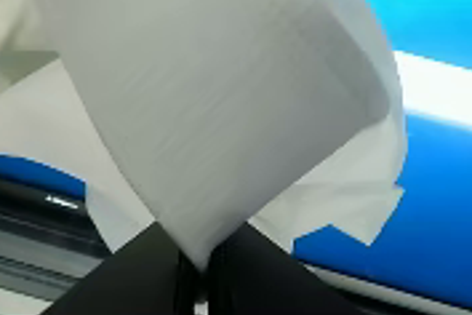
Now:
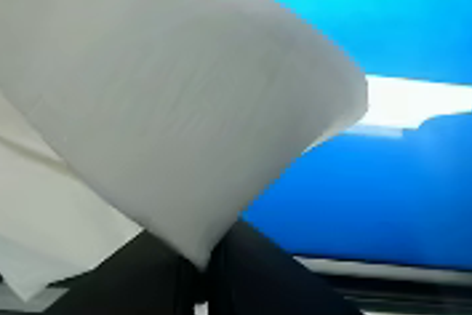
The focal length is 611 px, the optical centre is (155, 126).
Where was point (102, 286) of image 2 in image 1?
on the gripper
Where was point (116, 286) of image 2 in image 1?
on the gripper
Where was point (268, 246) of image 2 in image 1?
on the gripper
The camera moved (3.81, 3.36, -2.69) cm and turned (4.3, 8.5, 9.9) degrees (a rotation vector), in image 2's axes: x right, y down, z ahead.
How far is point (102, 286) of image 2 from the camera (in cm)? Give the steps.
Match in image 1: it moves with the camera, so can't triangulate
Estimated depth ~ 11.6 cm
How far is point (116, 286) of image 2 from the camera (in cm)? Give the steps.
Match in image 1: it moves with the camera, so can't triangulate
Estimated depth ~ 11.6 cm
